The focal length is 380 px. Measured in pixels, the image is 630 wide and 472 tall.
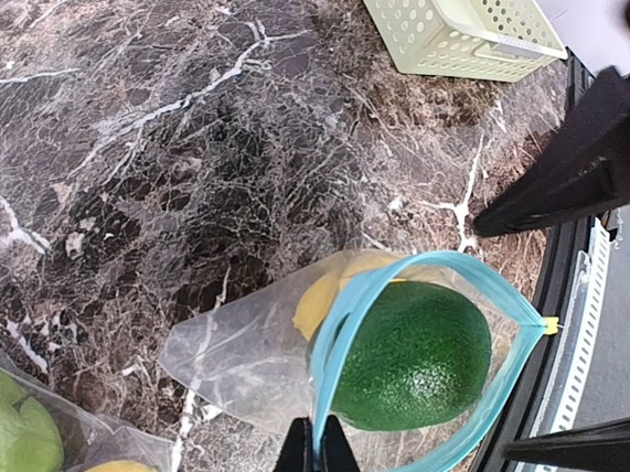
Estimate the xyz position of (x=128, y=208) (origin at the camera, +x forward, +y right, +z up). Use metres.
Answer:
(0.214, -0.115, 0.016)

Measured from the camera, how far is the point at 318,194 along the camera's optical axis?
261 mm

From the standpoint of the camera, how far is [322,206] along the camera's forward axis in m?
0.261

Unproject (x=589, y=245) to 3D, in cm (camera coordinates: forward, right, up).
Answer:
(37.0, 32.7, -1.2)

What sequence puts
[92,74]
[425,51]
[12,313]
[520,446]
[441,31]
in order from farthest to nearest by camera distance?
1. [425,51]
2. [441,31]
3. [92,74]
4. [12,313]
5. [520,446]

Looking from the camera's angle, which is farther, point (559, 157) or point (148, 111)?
point (148, 111)

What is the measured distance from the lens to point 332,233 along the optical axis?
0.258m

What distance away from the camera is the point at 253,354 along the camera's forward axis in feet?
0.715

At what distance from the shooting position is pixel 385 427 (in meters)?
0.120

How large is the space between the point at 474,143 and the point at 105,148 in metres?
0.315

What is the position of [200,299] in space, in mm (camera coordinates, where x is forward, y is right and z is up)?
(217, -68, -38)

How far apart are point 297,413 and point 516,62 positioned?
1.235 ft

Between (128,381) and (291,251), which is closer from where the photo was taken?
(128,381)

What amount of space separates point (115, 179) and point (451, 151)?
273 millimetres

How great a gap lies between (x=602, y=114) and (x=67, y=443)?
264mm

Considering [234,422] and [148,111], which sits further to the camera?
[148,111]

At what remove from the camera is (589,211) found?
12.5cm

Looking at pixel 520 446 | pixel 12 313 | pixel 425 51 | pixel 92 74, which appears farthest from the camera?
pixel 425 51

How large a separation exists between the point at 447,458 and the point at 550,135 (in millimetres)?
420

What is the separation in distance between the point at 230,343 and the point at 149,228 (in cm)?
8.5

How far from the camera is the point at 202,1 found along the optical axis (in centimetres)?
27.3

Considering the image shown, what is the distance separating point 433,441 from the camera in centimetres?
23.8

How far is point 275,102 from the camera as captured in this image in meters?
0.270
